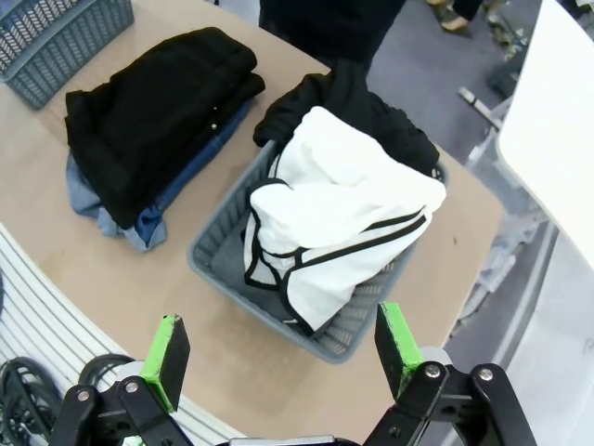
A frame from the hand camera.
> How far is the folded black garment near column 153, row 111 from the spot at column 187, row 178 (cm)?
The folded black garment near column 153, row 111 and the spot at column 187, row 178 sit about 11.3 centimetres from each other.
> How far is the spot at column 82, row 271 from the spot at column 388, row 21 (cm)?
The spot at column 82, row 271 and the spot at column 388, row 21 sit about 76.9 centimetres from each other.
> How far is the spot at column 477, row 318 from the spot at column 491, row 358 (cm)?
The spot at column 477, row 318 and the spot at column 491, row 358 sit about 24.5 centimetres from each other.
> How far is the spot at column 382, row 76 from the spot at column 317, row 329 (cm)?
The spot at column 382, row 76 and the spot at column 317, row 329 sit about 160.5 centimetres from each other.
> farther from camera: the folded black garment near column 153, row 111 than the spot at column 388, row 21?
no
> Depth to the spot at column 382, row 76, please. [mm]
The camera is separated from the spot at column 382, row 76 by 1667 millimetres.
